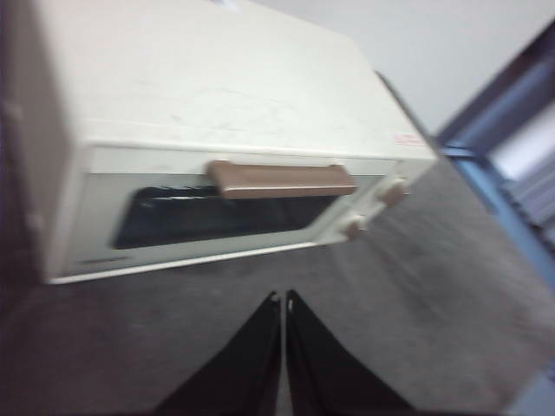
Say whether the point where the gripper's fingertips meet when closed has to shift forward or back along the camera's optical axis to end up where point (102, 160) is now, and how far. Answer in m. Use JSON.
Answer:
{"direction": "forward", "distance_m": 0.095}

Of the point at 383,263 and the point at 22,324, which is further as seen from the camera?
the point at 383,263

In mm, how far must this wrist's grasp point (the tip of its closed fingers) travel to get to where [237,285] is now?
329

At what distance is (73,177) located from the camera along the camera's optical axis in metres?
0.236

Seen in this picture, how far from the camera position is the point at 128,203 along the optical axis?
10.89 inches

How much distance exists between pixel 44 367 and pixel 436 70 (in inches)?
48.33

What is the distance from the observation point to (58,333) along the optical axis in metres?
0.331

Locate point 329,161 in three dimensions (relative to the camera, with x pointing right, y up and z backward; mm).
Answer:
(39, 40, -331)

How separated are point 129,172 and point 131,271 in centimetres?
16.1

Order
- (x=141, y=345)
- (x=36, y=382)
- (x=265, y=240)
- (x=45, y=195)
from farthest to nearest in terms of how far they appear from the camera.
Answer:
(x=265, y=240)
(x=141, y=345)
(x=36, y=382)
(x=45, y=195)

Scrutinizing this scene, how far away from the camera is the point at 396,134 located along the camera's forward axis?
0.405 m

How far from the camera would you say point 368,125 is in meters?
0.384

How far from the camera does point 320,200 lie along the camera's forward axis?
0.408 meters

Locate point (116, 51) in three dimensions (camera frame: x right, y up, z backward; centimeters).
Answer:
(-10.7, 10.1, -25.4)

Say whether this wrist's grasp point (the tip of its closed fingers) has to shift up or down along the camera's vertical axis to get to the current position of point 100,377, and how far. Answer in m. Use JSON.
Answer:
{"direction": "down", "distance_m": 0.113}

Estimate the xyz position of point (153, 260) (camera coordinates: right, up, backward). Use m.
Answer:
(-0.124, -0.050, -0.376)

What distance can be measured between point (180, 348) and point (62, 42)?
27.4 cm

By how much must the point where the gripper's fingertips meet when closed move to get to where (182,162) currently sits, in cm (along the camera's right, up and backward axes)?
(-6.6, 5.7, -12.2)

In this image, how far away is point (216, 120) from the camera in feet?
0.874

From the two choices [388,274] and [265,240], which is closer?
[265,240]

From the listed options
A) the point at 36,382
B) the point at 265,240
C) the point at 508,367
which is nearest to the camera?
the point at 36,382

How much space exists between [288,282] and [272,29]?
0.290m

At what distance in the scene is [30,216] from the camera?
1.138 ft

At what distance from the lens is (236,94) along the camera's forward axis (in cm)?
29.5

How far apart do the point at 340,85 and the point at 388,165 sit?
0.096 metres

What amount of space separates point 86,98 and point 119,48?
5.5cm
